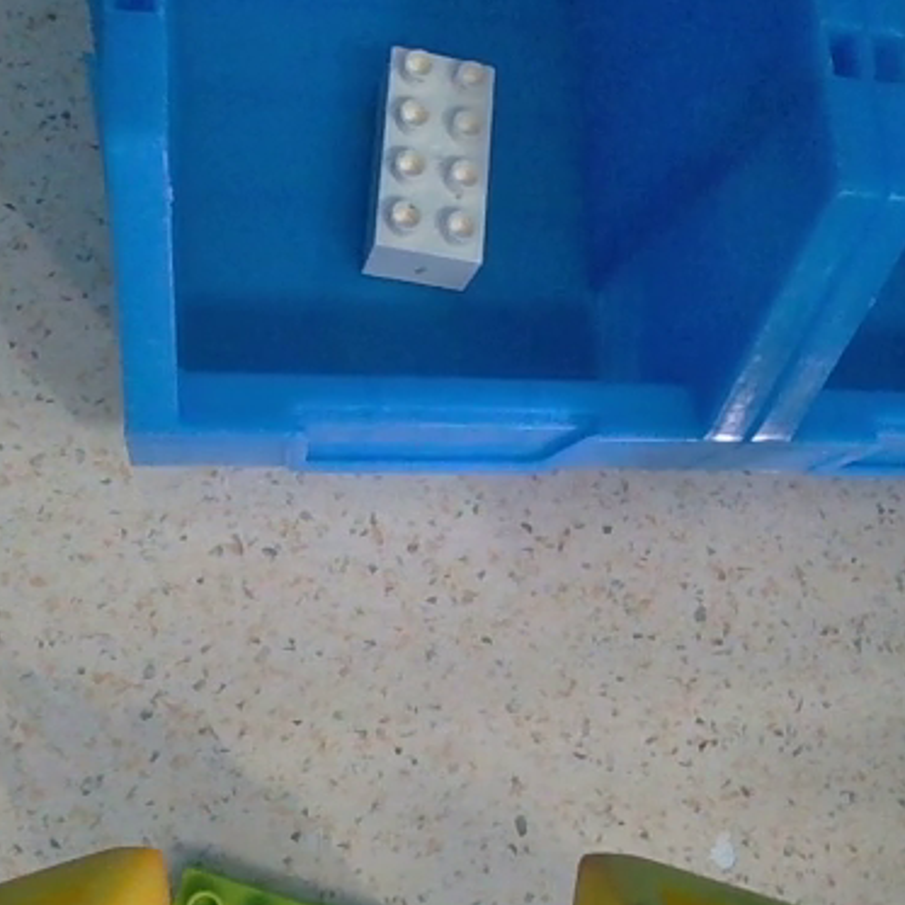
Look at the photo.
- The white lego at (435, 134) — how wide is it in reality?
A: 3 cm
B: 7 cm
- A: 3 cm
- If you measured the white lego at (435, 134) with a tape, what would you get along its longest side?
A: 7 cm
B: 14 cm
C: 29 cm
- A: 7 cm
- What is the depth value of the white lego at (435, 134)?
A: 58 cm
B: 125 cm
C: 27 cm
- C: 27 cm
